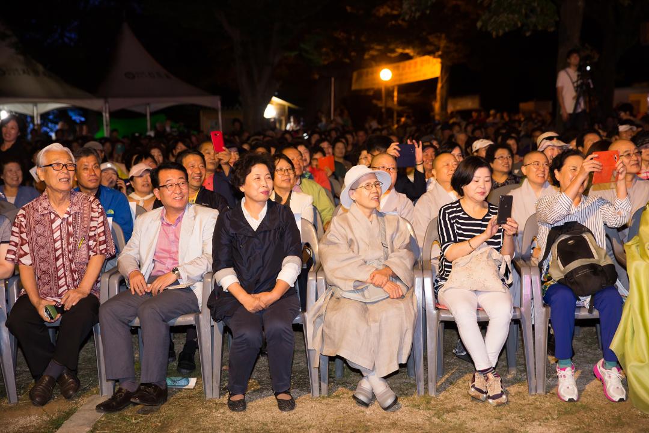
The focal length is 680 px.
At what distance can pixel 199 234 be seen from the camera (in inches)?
197

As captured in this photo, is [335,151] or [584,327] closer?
[584,327]

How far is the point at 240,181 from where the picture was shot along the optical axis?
15.9 feet

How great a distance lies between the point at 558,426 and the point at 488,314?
0.82m

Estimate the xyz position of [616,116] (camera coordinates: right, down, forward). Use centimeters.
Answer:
(579, -199, 1348)

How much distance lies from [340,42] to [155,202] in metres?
23.4

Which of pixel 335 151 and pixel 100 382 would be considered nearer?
pixel 100 382

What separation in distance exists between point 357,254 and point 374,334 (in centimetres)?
59

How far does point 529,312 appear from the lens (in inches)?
178

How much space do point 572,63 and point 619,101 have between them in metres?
19.7

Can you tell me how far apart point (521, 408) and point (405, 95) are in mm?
35906

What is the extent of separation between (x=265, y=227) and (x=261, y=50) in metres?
18.2

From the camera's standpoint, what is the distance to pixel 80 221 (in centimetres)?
496

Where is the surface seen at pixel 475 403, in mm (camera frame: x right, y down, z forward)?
(977, 1211, 4410)

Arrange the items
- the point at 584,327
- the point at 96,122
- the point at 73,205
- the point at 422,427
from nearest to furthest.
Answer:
the point at 422,427 → the point at 73,205 → the point at 584,327 → the point at 96,122

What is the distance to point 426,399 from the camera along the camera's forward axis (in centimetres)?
451

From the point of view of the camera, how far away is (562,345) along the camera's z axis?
14.7 feet

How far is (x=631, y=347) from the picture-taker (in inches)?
170

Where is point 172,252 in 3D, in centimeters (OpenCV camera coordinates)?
(-113, 27, 505)

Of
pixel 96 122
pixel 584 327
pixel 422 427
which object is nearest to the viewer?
pixel 422 427

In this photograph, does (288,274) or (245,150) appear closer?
(288,274)

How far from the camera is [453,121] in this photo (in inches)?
699

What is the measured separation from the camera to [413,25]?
27797 millimetres
